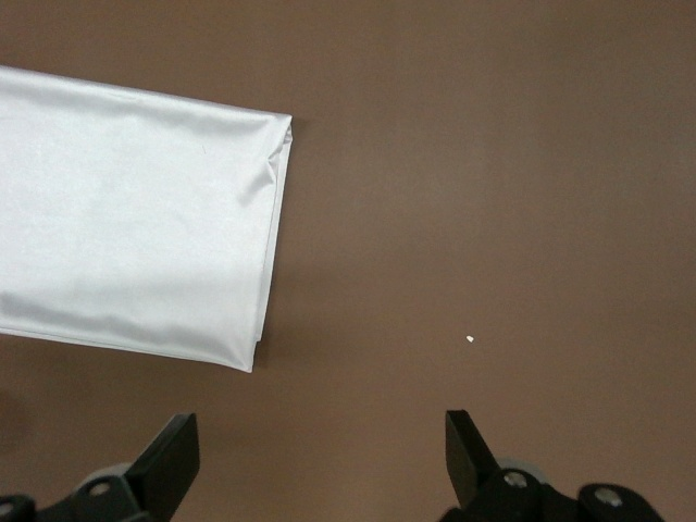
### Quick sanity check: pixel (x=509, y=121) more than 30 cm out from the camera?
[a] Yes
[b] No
a

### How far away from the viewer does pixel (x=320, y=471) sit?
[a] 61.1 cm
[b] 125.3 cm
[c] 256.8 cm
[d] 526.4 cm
a

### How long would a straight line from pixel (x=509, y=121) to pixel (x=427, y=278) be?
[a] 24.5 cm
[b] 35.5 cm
a

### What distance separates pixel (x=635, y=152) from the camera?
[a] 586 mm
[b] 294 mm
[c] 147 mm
a

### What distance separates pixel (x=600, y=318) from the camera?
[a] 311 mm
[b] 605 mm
b

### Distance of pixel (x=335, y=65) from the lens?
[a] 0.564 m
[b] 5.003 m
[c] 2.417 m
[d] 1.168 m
a

